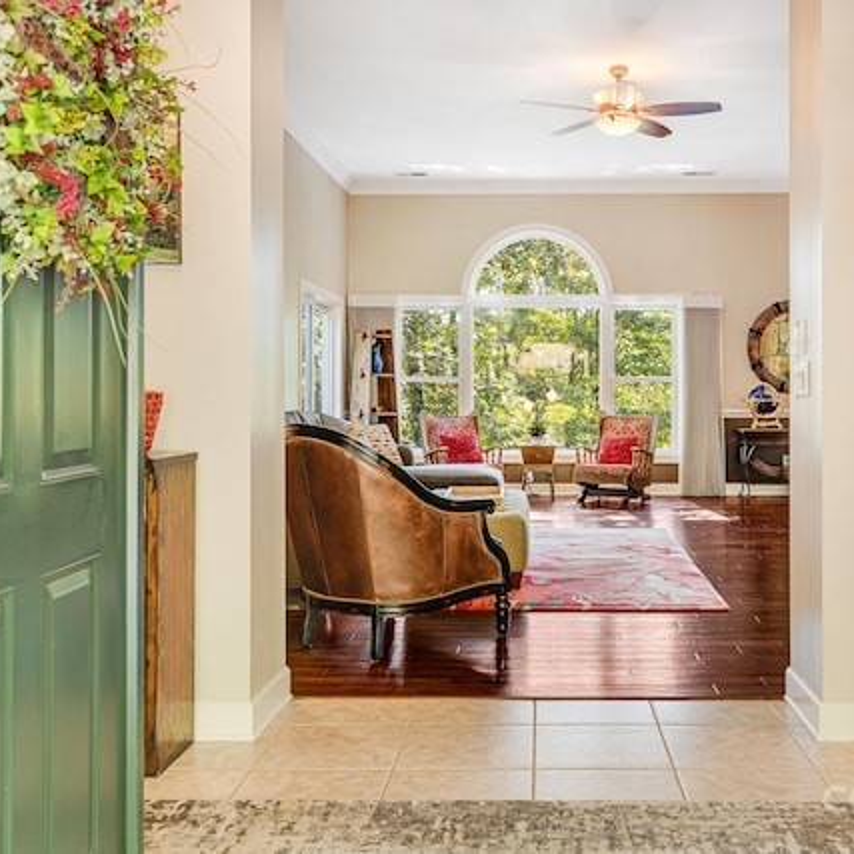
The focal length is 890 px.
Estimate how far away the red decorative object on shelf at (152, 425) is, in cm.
281.4
